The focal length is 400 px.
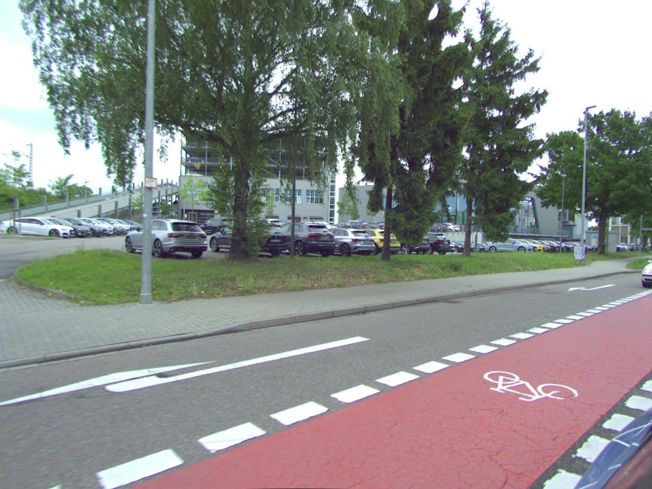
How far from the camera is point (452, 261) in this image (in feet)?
58.2

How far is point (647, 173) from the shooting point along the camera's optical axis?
36367 mm

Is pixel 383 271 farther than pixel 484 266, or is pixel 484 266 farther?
pixel 484 266

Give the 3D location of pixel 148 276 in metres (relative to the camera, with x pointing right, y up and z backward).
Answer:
(-4.33, -0.74, -9.62)

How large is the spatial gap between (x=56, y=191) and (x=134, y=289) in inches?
2888

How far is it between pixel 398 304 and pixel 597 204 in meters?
41.1

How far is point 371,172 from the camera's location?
49.5 ft

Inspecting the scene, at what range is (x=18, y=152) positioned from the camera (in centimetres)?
2683

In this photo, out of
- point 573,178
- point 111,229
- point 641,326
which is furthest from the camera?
point 573,178

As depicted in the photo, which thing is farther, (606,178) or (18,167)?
(606,178)

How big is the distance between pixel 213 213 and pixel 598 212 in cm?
4551

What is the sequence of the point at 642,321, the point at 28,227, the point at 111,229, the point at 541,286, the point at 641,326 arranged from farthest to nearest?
the point at 111,229, the point at 28,227, the point at 541,286, the point at 642,321, the point at 641,326

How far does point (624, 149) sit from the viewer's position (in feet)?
127

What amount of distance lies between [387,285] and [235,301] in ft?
17.2

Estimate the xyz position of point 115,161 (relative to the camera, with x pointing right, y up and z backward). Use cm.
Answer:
(-649, 244, -1203)

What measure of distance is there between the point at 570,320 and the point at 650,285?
11.4m

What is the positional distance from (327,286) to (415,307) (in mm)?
2714

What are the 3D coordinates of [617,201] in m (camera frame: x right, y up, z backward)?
(25.05, 3.53, -36.48)

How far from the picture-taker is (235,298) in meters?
8.78

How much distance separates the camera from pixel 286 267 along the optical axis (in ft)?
41.0

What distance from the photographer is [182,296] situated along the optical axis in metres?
8.53

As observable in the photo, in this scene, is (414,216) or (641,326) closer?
(641,326)

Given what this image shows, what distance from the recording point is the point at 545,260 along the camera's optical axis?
25.1 metres
